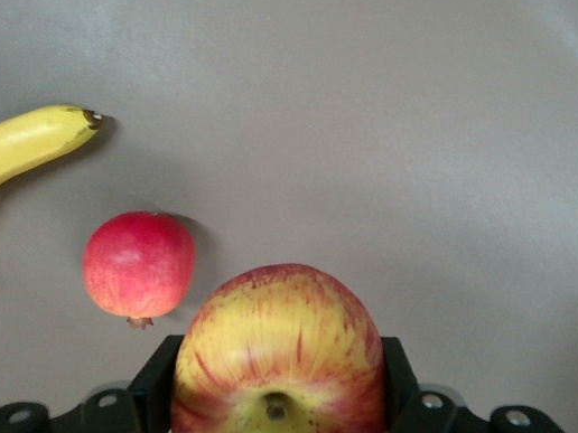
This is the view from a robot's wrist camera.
Could you estimate how far the surface at (372, 326) is from the camera?
14.2 cm
Does the surface at (439, 52) appear closer to the camera than the surface at (66, 432) in this picture? Yes or no?
no
Now determine: the surface at (549, 231) or the surface at (277, 332), which is farther from the camera?
the surface at (549, 231)
